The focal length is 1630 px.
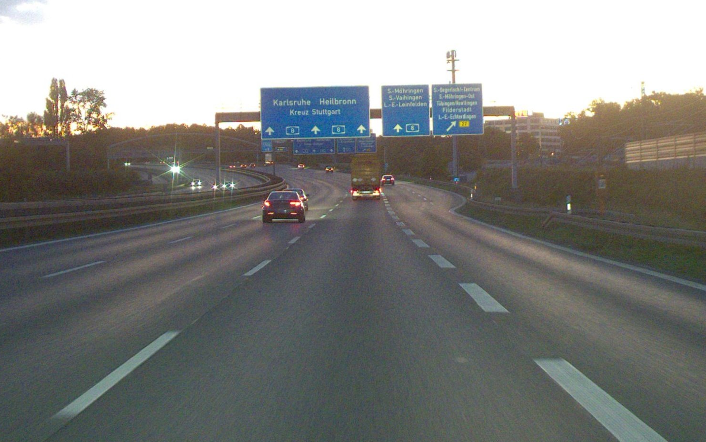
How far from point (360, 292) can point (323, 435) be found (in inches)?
525

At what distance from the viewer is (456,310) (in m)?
20.3

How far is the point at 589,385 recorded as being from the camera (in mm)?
12647

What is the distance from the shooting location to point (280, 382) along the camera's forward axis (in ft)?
42.5

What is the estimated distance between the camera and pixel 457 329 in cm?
1753

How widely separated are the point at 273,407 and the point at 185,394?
0.96 m

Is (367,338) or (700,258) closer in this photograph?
(367,338)

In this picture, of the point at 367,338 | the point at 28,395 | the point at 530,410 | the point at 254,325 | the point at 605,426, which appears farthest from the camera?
the point at 254,325

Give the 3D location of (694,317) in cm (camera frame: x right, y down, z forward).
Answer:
(400, 112, 1902)

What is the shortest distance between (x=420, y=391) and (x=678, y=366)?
2.93m

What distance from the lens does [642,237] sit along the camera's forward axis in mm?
41332

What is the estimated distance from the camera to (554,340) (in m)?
16.3

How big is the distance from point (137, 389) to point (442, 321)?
265 inches

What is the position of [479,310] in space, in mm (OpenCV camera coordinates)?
(1570, 1104, 20306)

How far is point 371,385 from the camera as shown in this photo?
1263 cm

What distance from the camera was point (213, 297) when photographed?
73.7 ft

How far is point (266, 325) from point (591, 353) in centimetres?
431

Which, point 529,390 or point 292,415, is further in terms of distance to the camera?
point 529,390

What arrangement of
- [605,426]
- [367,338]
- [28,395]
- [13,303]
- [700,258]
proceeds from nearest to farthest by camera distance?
[605,426] → [28,395] → [367,338] → [13,303] → [700,258]

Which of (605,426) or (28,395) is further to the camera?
(28,395)

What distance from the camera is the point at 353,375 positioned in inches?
518

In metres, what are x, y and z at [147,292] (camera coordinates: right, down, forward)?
(-2.98, 1.02, 23.72)

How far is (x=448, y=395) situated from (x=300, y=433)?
7.05ft
